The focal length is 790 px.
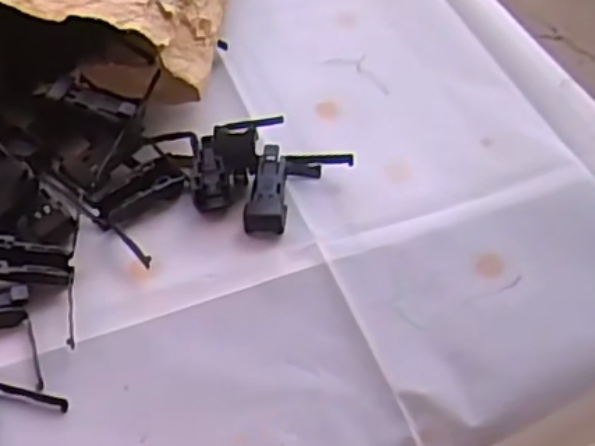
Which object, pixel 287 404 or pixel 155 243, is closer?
pixel 287 404

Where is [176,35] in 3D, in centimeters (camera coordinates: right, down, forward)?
(-6.4, -10.0, 42.0)

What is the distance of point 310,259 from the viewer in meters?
0.397

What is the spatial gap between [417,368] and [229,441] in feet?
0.304

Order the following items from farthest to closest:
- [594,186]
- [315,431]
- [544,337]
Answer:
[594,186], [544,337], [315,431]

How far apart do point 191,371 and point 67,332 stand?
60 millimetres

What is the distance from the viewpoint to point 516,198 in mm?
430

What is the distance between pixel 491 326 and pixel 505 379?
0.027m

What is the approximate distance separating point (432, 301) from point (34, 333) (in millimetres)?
190

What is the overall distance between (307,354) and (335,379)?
18 mm

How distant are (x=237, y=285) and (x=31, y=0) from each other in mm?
178

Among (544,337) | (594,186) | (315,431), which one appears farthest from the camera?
(594,186)

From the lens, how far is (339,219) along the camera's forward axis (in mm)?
416

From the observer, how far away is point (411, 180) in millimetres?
437

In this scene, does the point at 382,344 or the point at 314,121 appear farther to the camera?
the point at 314,121

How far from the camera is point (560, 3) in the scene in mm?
1530

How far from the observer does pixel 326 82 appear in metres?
0.484

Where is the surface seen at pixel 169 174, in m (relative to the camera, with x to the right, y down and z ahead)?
(-0.067, -0.025, 0.414)

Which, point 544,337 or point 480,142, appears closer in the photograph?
point 544,337

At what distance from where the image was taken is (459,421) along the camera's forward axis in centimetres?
35.1

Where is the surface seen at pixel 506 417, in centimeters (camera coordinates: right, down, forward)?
(9.4, 8.7, 35.8)

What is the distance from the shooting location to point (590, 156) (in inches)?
17.97

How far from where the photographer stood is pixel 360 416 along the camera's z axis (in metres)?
0.348
